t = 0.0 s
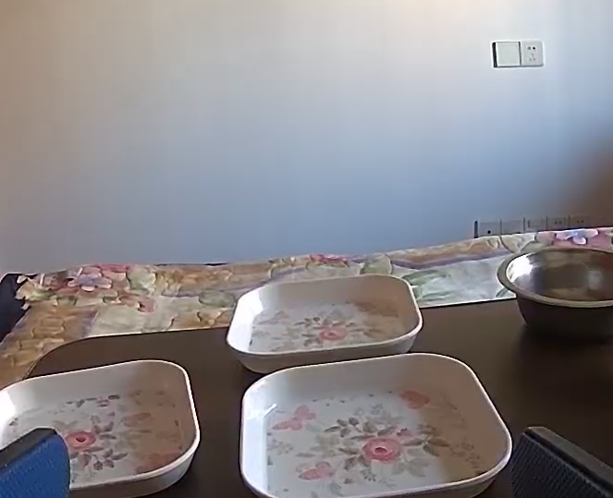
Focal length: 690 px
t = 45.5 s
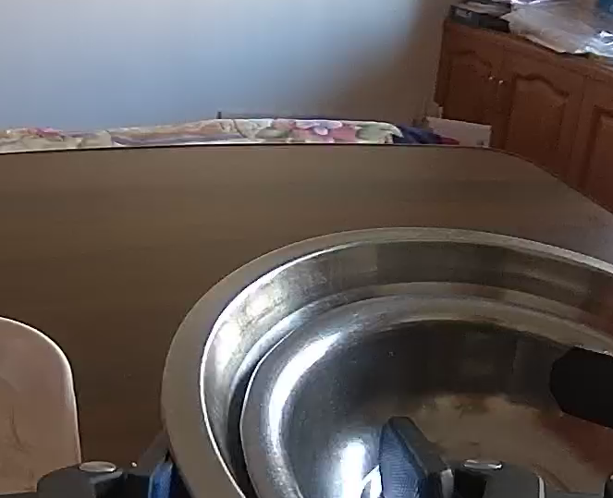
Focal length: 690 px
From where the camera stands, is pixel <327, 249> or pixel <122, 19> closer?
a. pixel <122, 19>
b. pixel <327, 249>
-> b
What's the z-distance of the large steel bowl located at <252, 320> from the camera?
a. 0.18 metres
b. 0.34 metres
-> a
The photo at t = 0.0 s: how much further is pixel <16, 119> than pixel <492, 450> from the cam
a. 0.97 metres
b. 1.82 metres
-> b
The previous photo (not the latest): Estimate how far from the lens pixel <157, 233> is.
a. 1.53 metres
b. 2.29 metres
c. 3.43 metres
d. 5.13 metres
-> b
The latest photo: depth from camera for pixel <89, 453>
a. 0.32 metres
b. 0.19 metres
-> b
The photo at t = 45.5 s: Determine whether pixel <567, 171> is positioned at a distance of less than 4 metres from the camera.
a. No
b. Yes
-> b
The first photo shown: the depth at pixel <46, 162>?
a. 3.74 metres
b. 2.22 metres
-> b
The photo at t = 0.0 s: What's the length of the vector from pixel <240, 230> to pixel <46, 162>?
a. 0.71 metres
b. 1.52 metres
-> a
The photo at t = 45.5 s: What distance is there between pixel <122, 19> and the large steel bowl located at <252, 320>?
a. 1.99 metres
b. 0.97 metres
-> a
